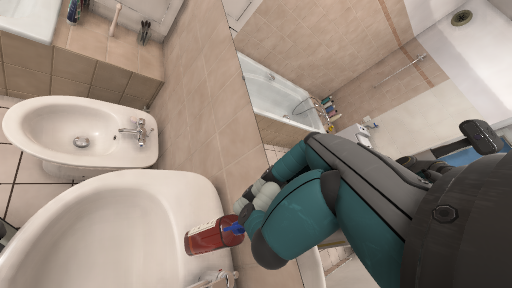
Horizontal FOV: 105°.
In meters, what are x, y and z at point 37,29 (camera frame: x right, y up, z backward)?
(-0.955, 0.500, -0.867)

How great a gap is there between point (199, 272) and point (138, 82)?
1.13 meters

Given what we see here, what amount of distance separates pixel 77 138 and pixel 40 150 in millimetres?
201

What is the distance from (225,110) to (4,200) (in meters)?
1.11

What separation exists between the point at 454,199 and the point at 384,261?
0.02m

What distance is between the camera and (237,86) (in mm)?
692

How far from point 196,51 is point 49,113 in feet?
2.32

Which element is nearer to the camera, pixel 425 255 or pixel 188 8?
pixel 425 255

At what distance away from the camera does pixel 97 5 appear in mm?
1083

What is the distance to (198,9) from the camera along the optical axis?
1019mm

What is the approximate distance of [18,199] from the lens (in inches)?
36.60

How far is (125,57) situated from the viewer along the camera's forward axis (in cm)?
112.6

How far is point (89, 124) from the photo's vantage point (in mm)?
1014

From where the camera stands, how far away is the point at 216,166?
72.0cm

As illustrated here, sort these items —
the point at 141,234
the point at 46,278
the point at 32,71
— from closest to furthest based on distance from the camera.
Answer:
the point at 46,278 → the point at 141,234 → the point at 32,71

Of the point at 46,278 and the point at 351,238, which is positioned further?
the point at 46,278

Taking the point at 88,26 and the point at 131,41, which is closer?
the point at 88,26

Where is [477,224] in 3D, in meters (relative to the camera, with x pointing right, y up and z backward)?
(0.034, -0.013, -0.031)

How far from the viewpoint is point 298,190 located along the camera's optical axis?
7.7 cm

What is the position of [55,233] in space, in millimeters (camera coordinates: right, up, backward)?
(-412, -184, -407)

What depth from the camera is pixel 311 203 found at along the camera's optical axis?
0.07 meters

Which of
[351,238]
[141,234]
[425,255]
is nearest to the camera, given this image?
[425,255]

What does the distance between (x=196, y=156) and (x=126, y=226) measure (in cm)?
35.7
